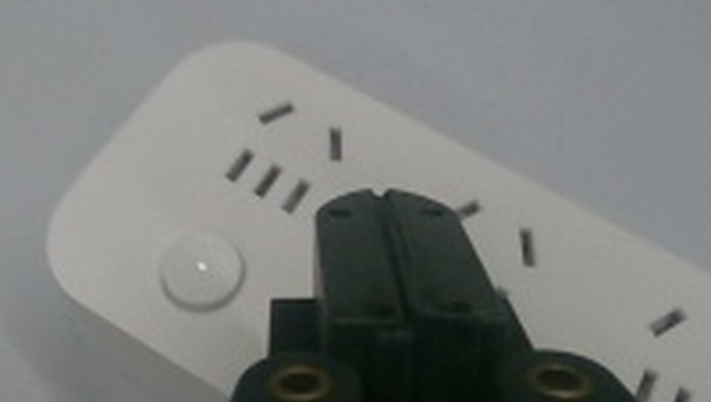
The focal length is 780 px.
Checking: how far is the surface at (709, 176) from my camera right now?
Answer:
Its depth is about 20.0 centimeters.
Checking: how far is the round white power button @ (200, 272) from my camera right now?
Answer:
Its depth is about 13.5 centimeters.
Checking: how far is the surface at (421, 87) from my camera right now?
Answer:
Its depth is about 20.2 centimeters.
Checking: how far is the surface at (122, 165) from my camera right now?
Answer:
Its depth is about 14.4 centimeters.
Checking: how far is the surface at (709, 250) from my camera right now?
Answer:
Its depth is about 18.9 centimeters.
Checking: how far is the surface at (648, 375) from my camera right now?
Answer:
Its depth is about 13.8 centimeters.
